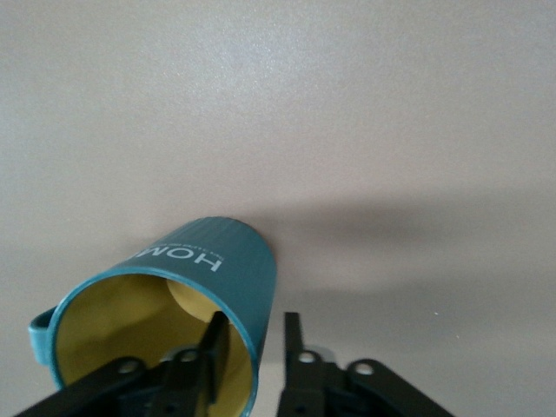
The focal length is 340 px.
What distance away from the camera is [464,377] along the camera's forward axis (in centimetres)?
21.8

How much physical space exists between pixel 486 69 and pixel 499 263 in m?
0.112

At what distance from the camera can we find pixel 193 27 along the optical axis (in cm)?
19.2

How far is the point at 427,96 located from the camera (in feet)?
0.613

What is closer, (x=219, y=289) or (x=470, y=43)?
(x=219, y=289)

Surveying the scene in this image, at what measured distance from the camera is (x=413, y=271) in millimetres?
207

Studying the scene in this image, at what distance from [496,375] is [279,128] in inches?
8.29

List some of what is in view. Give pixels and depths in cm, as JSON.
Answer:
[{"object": "cup", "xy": [174, 321], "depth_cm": 20.5}]

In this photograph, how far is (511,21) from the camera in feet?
0.577

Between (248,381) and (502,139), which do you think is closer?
(248,381)

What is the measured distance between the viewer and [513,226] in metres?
0.196

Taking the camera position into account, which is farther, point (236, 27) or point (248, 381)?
point (236, 27)

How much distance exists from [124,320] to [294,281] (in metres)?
0.101

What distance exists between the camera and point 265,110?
19.8 cm

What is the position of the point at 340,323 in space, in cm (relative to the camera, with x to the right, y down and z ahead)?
(4.0, 7.4, 21.9)

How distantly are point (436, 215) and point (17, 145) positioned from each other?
26.9 cm

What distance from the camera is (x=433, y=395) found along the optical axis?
0.223m

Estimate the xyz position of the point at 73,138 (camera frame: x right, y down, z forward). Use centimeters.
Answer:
(-13.2, -4.6, 21.3)
